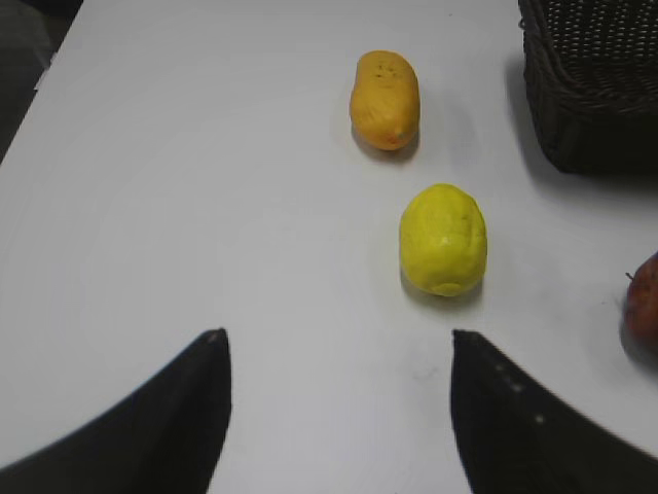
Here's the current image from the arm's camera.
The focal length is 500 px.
To be level with the pale yellow bumpy fruit @ 442,225, the gripper must still advance 192 mm.
To bring the tool in line with the pale yellow bumpy fruit @ 442,225, nudge it right.
